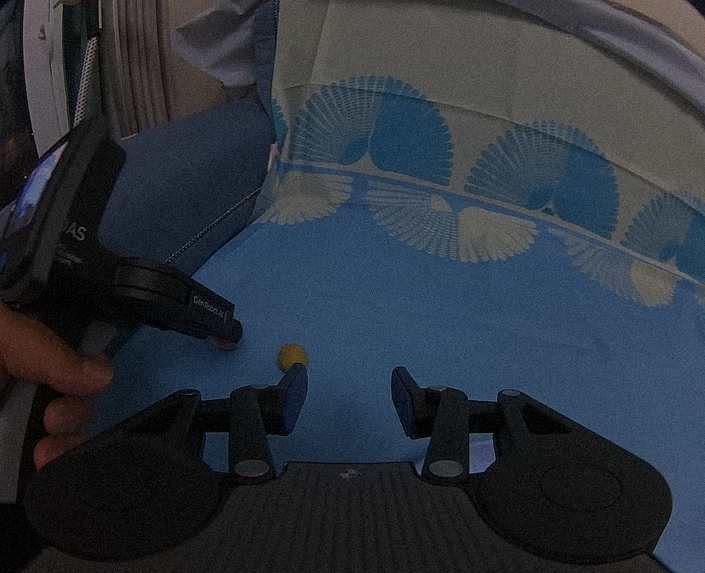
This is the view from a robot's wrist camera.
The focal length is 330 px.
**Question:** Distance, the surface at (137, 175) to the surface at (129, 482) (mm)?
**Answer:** about 342 millimeters

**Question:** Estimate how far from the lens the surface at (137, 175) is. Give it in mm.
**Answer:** about 281 millimeters

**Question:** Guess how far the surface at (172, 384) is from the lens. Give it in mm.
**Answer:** about 254 millimeters

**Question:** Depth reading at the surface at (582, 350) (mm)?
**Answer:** about 283 millimeters

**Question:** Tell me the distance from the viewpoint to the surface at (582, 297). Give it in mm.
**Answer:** about 344 millimeters

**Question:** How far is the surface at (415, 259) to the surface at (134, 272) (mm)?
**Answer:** about 328 millimeters

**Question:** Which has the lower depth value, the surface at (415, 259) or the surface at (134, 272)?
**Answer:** the surface at (134, 272)

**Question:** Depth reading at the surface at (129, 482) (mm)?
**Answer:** about 44 millimeters

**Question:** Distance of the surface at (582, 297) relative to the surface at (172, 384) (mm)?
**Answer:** about 470 millimeters

